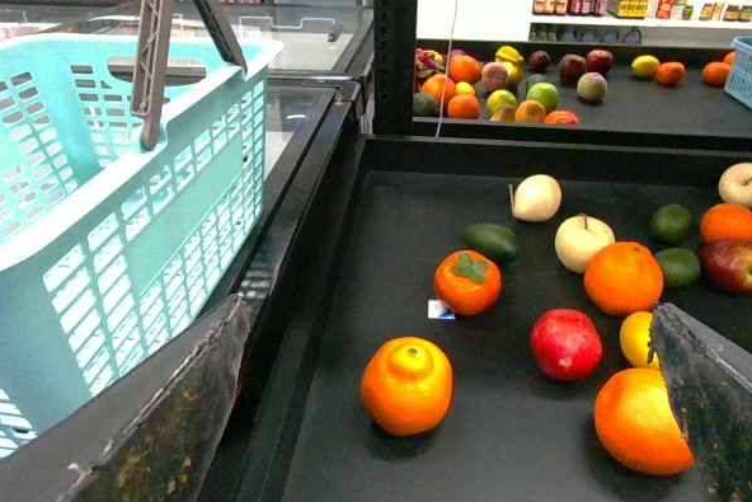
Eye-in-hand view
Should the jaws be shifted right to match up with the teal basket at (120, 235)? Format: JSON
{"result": false}
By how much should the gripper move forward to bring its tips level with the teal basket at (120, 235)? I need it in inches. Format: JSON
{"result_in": 6.5}
